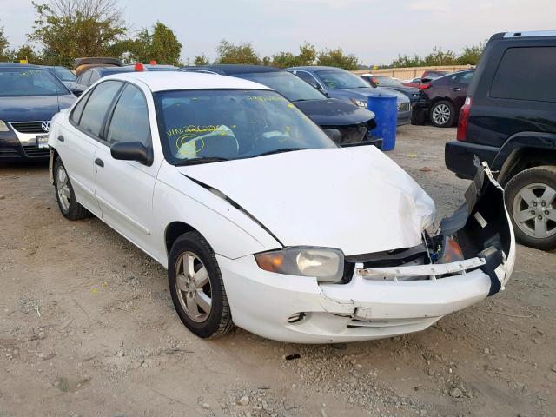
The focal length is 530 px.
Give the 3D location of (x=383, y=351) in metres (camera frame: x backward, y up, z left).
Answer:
(-3.08, -0.84, -0.62)

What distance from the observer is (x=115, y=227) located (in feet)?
13.9

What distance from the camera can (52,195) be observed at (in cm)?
649

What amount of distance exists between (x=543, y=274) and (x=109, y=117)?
3.72 metres

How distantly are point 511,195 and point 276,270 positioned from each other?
120 inches

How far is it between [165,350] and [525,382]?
2.00m

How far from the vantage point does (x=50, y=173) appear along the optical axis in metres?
5.60

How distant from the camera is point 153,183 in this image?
3451mm

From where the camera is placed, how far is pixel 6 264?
4.34 metres

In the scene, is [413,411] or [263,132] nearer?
[413,411]

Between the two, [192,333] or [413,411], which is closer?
[413,411]

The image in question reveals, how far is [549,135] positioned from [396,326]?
8.92ft

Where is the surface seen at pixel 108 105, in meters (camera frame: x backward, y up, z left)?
(-4.42, 0.87, 1.43)

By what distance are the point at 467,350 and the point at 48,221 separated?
4279 mm

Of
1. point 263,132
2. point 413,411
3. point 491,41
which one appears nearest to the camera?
point 413,411

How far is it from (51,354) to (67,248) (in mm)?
1815

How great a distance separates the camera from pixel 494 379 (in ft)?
9.30

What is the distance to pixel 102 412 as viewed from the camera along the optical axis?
2.56 m

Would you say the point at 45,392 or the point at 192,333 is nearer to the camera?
the point at 45,392

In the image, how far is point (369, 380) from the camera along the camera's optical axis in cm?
282

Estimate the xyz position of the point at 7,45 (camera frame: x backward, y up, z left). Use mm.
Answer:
(-32875, 10179, 16910)

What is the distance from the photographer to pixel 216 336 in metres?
3.06

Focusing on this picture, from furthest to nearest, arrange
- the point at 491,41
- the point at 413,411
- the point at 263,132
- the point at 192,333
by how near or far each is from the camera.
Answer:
the point at 491,41, the point at 263,132, the point at 192,333, the point at 413,411
